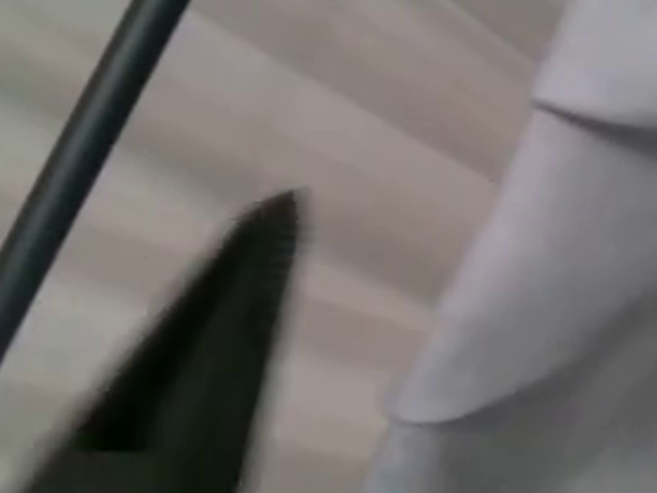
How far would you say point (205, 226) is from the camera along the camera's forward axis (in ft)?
3.670

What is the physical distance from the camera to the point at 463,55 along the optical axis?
3.978 feet

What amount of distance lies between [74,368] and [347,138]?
0.492 meters

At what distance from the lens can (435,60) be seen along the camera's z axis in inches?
47.17

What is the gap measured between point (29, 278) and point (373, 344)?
0.932 m

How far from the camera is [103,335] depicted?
1.111 meters

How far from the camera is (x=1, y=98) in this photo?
0.964 m

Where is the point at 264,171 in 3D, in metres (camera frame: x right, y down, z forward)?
(-0.087, -0.108, 1.140)

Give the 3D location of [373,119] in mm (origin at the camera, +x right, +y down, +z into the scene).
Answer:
(72, -195, 1182)

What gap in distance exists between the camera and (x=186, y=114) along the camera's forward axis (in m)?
1.070

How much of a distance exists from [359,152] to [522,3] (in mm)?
377

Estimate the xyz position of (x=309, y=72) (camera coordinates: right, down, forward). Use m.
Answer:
(-0.023, -0.250, 1.119)

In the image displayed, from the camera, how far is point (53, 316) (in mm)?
1070

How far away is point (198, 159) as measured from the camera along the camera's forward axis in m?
1.094

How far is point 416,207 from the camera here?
1265 millimetres

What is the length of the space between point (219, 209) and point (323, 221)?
0.543ft

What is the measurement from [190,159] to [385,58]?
32.2 cm
